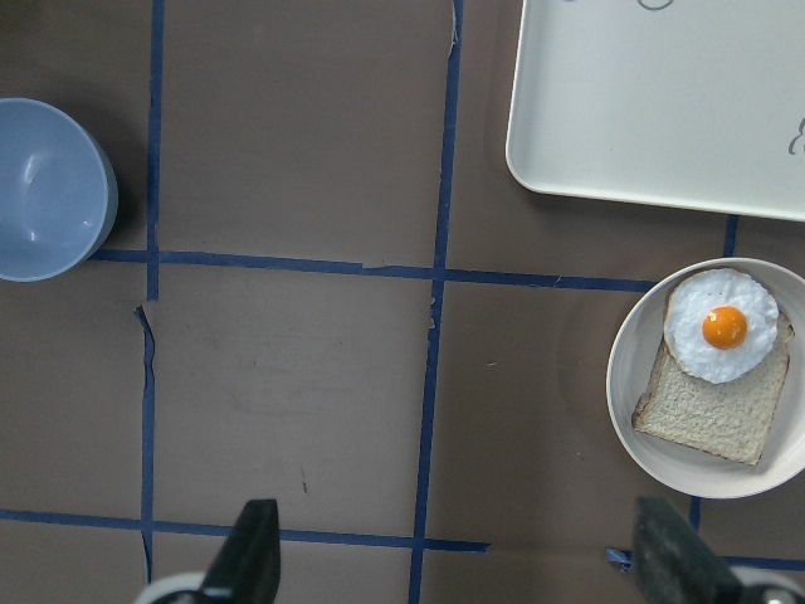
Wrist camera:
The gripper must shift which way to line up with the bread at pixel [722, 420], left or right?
right
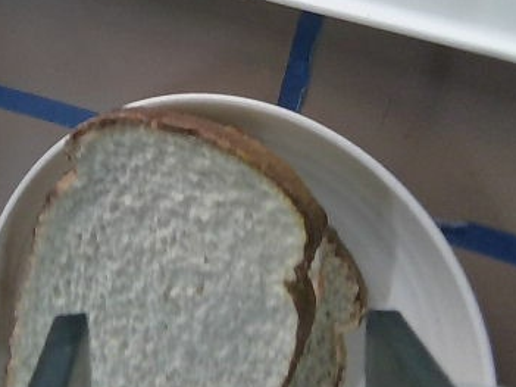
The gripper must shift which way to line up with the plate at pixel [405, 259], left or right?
right
